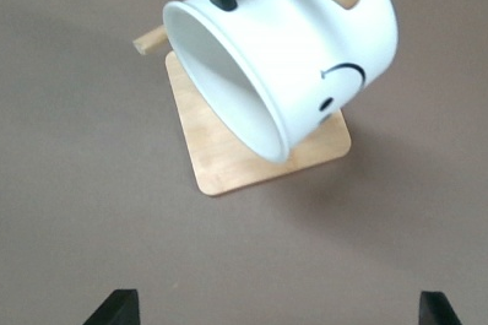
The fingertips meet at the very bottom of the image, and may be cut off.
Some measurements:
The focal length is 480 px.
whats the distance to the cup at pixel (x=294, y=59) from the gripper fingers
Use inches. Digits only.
4.2
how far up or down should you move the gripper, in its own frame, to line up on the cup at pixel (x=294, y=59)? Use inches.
up 3.6
